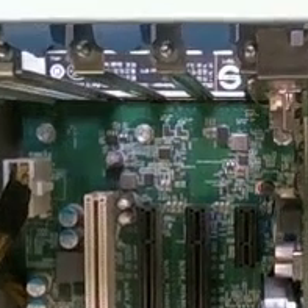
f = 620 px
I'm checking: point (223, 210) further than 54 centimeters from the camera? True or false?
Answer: false
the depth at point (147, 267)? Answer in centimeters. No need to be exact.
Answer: 26 centimeters
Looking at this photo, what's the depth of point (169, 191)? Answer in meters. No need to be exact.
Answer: 0.26 meters
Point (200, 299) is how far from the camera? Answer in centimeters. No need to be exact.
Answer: 26 centimeters
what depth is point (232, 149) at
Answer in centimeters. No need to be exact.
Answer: 26 centimeters
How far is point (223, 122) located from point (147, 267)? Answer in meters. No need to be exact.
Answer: 0.07 meters
